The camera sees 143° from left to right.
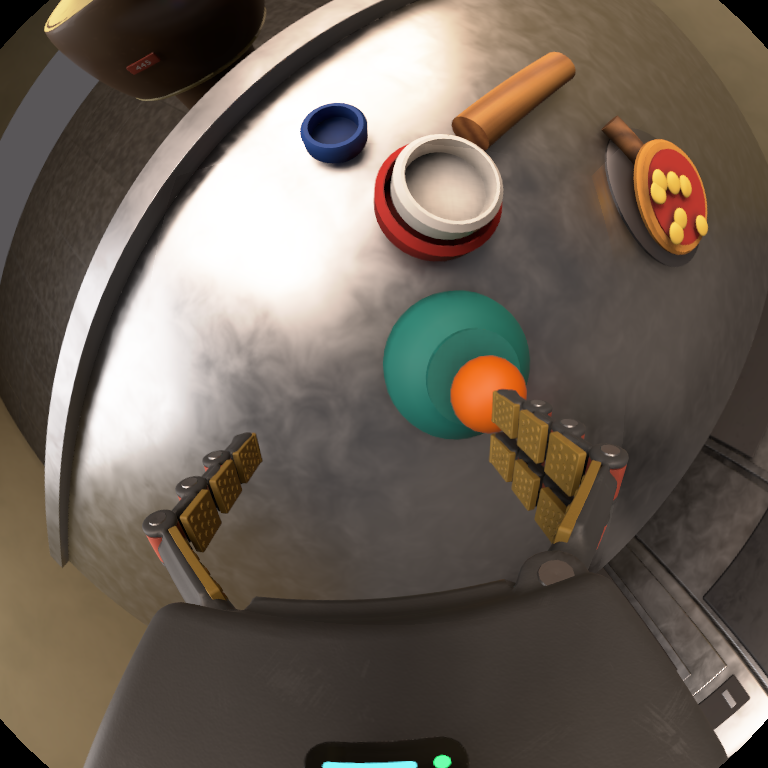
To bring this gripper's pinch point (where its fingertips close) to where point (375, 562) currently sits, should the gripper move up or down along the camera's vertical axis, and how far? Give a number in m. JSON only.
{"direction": "down", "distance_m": 0.268}

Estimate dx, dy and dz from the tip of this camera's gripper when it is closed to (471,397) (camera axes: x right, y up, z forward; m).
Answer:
(0.075, 0.019, 0.073)

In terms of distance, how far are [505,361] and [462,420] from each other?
63mm

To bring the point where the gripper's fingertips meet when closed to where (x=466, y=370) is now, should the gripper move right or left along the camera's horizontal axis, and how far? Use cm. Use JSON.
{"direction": "right", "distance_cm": 7.4}

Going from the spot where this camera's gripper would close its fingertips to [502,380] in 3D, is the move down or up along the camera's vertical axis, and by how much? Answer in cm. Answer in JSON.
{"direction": "up", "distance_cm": 3.3}

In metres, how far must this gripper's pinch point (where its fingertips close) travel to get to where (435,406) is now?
0.15

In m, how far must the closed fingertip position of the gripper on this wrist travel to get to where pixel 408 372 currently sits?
0.16

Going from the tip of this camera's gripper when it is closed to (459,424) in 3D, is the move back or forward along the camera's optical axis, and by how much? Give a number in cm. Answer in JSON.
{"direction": "forward", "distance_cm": 15.9}

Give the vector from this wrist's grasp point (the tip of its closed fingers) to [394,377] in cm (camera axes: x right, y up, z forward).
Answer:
(1.6, 3.7, 16.6)

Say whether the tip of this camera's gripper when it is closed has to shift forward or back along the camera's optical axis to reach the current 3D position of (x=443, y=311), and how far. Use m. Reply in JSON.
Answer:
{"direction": "forward", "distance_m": 0.143}

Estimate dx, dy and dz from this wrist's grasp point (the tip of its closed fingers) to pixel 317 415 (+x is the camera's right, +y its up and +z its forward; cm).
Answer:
(-8.0, -1.0, 21.7)

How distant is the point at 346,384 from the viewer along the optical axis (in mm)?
375

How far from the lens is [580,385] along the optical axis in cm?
39.0

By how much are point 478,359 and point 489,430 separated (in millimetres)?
61

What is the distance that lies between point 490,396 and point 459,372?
40 millimetres

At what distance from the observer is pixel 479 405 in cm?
23.6

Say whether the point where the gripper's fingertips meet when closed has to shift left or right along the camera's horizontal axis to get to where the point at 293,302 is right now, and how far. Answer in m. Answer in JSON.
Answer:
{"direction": "left", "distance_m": 0.103}

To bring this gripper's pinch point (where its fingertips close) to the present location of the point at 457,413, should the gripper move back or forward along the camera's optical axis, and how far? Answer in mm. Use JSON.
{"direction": "forward", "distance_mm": 94}

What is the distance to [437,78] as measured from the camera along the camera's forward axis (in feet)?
0.88

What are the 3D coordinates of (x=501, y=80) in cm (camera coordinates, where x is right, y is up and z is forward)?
(17.2, 44.5, 26.8)
